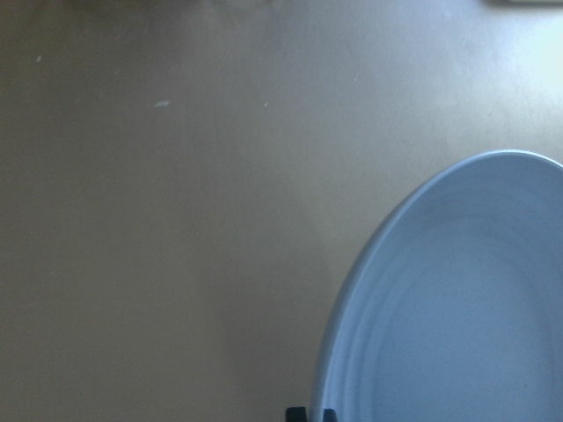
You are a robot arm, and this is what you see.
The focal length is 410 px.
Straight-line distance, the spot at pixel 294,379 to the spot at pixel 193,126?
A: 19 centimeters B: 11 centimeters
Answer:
A
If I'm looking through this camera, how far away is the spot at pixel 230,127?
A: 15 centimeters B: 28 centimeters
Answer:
B
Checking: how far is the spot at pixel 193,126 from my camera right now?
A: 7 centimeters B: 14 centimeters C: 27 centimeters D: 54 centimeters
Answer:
C
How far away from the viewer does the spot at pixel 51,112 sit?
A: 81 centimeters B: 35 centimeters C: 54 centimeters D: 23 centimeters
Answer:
D
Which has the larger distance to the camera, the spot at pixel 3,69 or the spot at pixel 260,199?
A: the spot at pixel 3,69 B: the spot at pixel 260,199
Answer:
B
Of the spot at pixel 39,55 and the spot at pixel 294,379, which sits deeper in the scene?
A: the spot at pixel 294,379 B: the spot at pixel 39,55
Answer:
A
